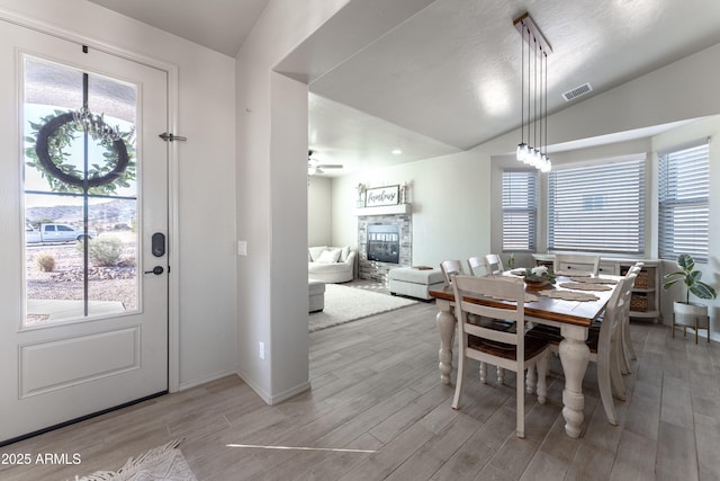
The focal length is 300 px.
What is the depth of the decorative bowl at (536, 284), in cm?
268.8
